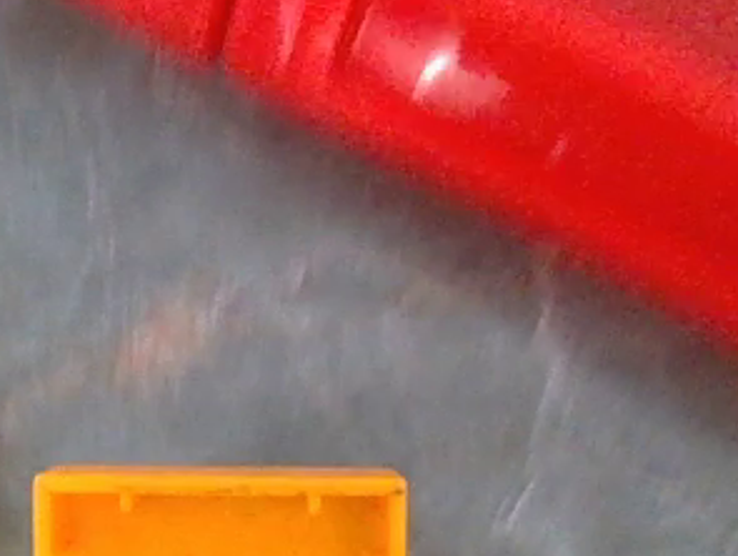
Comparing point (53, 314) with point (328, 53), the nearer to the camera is point (328, 53).
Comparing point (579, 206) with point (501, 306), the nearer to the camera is point (579, 206).
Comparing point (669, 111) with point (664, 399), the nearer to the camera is point (669, 111).
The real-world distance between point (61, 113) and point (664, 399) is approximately 108 millimetres.
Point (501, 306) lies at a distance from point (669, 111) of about 48 millimetres.
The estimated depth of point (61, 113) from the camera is 162 millimetres.
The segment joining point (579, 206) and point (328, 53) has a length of 37 millimetres.
